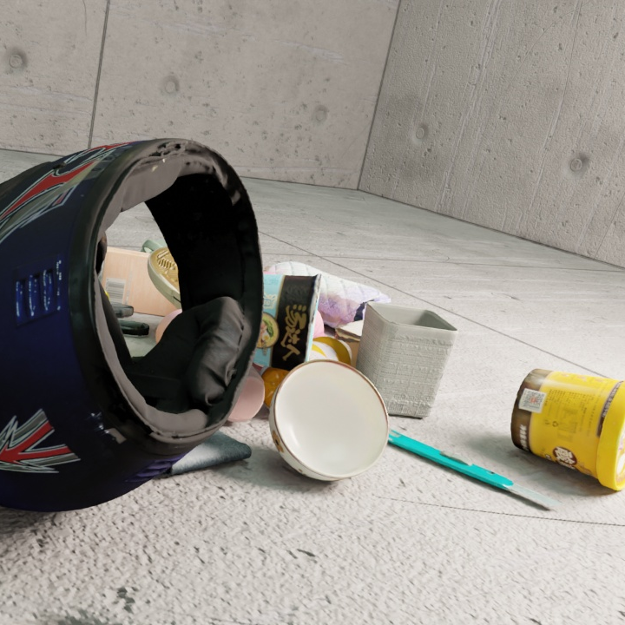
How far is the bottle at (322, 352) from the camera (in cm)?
92.6
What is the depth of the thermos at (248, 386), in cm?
88.9
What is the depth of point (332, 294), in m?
1.249
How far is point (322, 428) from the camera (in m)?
0.721
